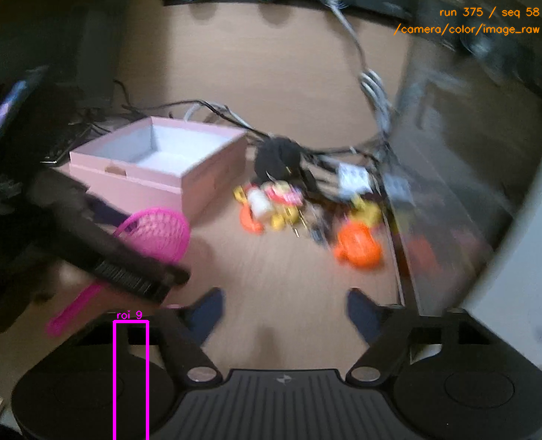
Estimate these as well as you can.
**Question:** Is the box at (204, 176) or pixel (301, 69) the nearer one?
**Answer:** The box at (204, 176).

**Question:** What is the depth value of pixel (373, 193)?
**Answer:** ~35 cm.

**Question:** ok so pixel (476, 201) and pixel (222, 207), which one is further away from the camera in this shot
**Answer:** Pixel (222, 207).

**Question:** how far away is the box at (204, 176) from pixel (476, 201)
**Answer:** ~28 cm.

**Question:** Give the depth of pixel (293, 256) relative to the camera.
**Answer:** ~29 cm.

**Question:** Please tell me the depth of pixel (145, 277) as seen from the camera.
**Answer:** ~16 cm.

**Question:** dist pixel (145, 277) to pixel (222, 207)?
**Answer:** ~19 cm.

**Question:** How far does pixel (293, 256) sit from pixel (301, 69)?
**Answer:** ~35 cm.

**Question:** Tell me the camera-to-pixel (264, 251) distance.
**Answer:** ~29 cm.

